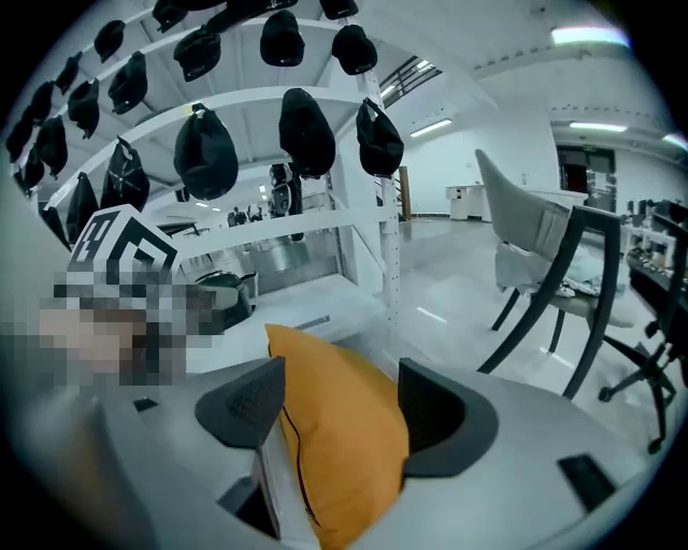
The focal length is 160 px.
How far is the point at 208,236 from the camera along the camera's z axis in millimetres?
354

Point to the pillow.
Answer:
(344, 452)

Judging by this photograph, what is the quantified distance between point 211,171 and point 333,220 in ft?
1.136

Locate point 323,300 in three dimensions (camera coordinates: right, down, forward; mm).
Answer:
(-89, 121, 862)

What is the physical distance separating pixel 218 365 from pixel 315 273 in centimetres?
81.2

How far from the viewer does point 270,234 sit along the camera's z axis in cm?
41.8

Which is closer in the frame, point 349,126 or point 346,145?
point 349,126

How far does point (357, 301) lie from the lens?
80.6 centimetres

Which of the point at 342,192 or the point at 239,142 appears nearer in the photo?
the point at 239,142

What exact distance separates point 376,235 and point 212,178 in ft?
3.125

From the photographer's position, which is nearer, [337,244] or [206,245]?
[206,245]

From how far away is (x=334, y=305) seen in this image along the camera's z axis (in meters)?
0.801

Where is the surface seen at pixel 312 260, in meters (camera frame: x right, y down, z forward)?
(-0.194, -0.122, 1.138)

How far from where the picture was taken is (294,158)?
37.0 centimetres

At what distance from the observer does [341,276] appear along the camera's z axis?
1136mm

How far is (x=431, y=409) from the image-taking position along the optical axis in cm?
6.6

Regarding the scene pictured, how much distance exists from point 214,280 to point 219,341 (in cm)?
28.6

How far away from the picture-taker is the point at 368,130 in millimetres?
395
